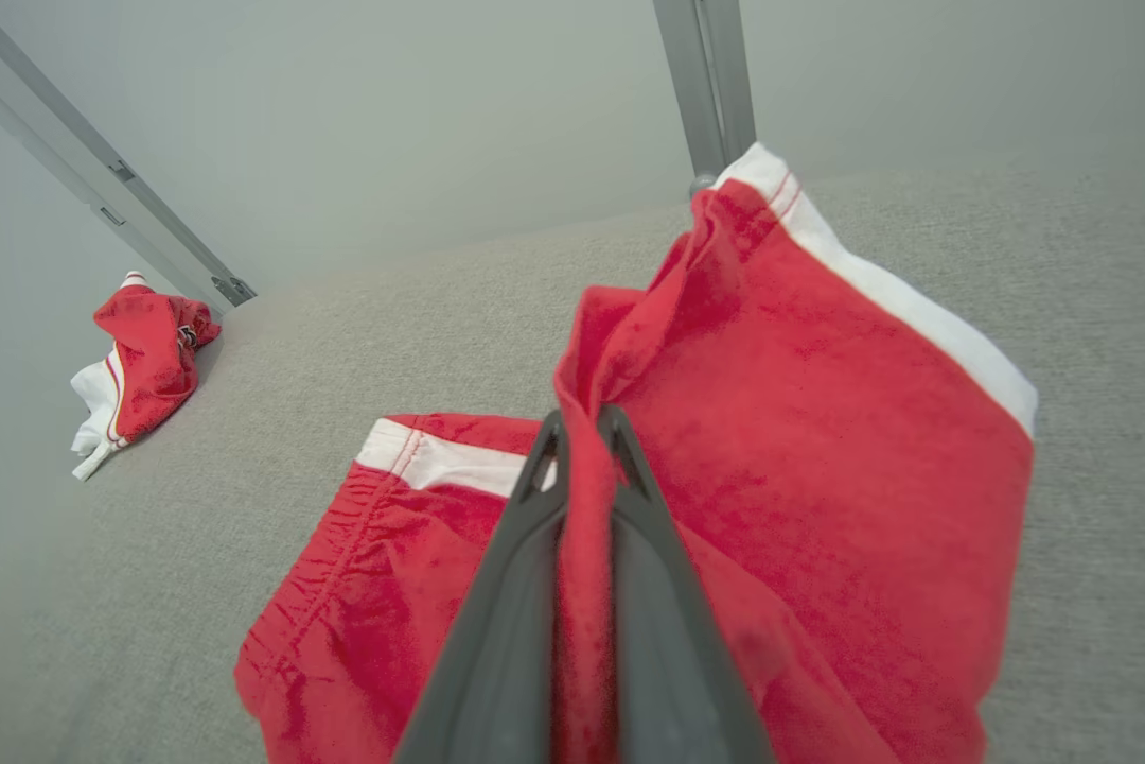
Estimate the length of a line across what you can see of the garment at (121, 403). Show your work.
Physical size ≈ 15.6 cm
Endpoints: (94, 470), (168, 295)
Apparent size = √((168 - 94)² + (470 - 295)²) = 190 px
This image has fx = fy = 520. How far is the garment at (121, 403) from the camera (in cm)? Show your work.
Depth = focal length × physical size / apparent size = 520 × 15.6 / 190 = 42.7 cm
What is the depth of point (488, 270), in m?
0.386
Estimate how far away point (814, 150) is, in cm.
55.6
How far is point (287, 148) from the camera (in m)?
0.780
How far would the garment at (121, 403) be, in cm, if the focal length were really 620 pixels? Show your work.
Depth = focal length × physical size / apparent size = 620 × 15.6 / 190 = 50.9 cm
